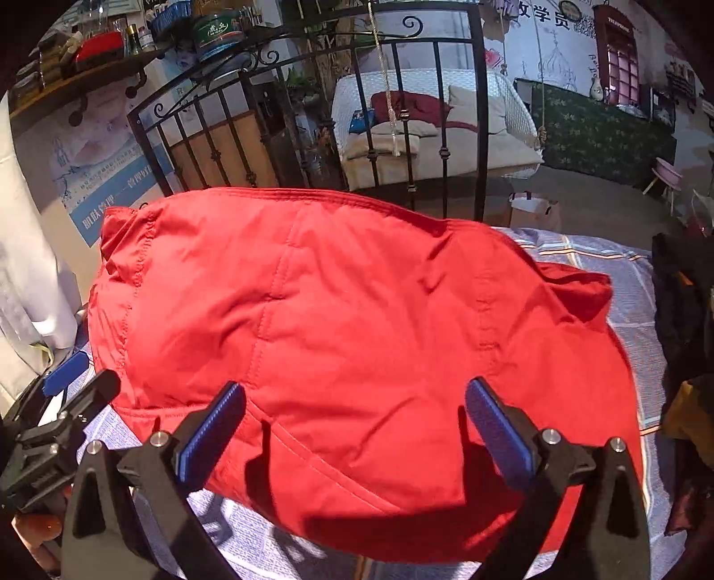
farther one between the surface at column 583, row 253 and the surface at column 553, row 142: The surface at column 553, row 142
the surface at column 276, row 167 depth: 75.6 cm
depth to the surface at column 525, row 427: 6.8 cm
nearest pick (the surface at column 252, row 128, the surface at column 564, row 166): The surface at column 252, row 128
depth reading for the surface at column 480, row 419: 9.4 cm
